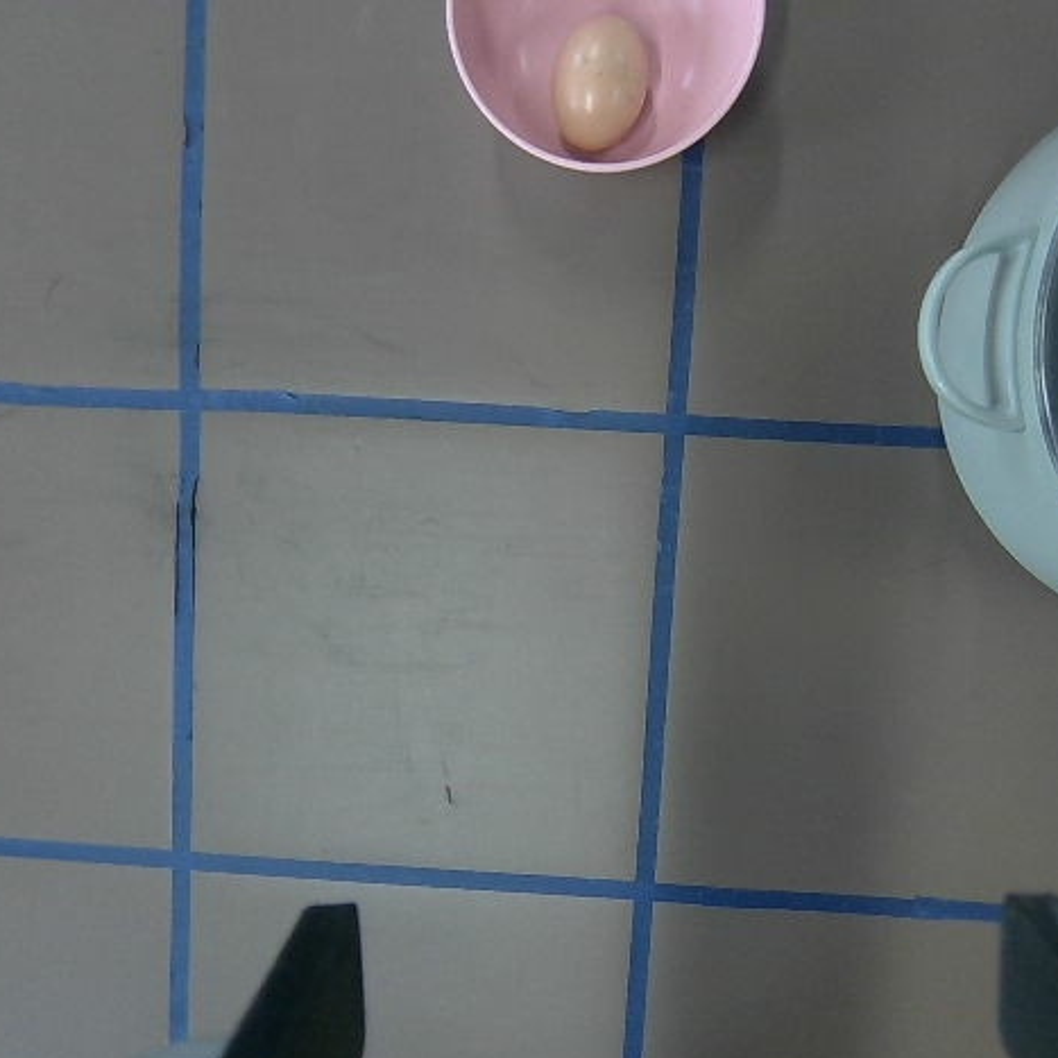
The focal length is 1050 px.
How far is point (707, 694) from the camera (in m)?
0.524
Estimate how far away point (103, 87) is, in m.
0.506
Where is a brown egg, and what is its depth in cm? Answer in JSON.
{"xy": [601, 69], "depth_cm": 46.6}
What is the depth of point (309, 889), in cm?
54.2
